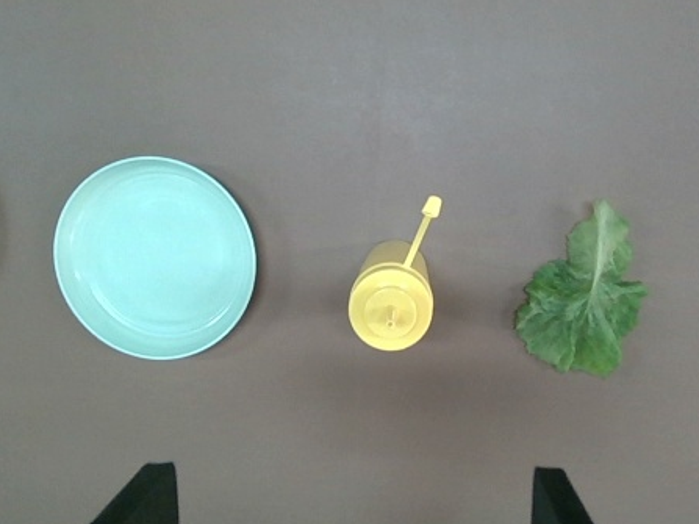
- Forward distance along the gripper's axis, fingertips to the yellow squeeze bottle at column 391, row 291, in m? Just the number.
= 0.27
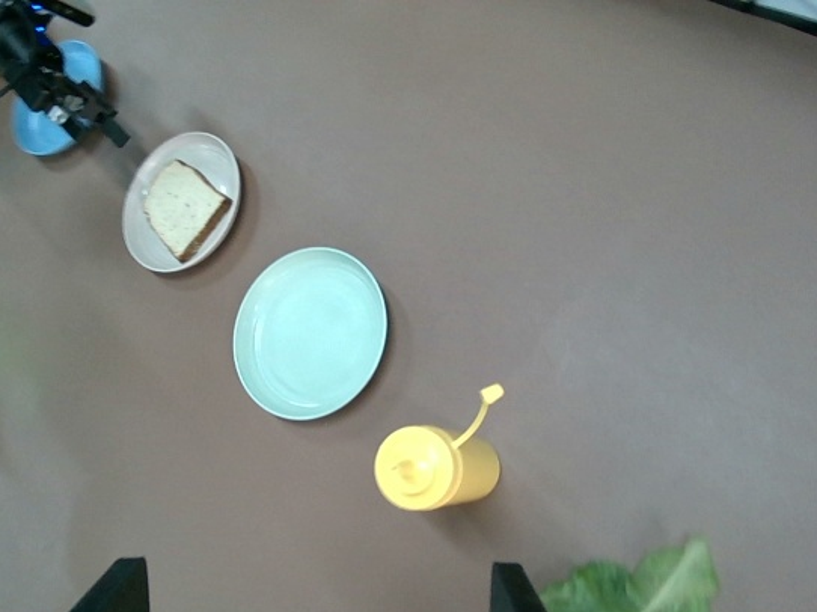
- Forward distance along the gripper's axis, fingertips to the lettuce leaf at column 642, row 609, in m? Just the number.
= 0.29
